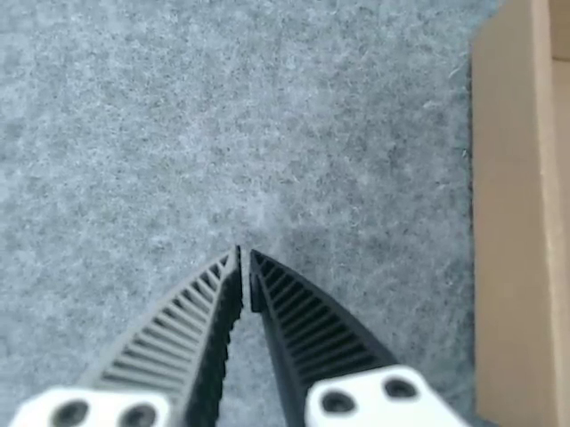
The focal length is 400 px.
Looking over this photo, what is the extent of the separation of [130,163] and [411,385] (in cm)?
12.8

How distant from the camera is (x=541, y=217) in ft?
0.385

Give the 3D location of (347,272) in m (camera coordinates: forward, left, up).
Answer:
(0.159, -0.028, -0.024)

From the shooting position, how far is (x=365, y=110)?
0.170 m

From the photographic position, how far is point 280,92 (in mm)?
168

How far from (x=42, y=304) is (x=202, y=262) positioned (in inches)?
2.33

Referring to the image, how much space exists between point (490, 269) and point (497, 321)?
0.018 m

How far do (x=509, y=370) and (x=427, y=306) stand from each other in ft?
0.121

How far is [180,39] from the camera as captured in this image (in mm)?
167

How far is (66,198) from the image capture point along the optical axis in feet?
0.508

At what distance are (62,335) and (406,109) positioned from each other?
0.527 feet

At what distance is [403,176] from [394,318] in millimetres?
57

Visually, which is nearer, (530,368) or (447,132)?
(530,368)

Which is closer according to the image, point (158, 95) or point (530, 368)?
point (530, 368)

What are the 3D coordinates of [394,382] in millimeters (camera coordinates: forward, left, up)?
(77, -22, -33)

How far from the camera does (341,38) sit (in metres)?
0.173

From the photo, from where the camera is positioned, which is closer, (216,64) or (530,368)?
(530,368)

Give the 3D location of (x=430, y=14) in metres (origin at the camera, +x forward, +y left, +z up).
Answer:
(0.177, -0.067, 0.086)

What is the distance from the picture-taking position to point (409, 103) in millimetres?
172

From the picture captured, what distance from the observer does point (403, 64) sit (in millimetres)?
174

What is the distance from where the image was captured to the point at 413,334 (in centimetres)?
15.8
